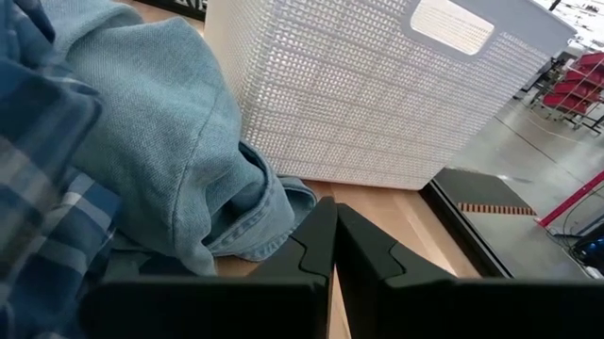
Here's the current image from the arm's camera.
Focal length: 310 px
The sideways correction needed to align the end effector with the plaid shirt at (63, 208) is 9.2 cm to the left.
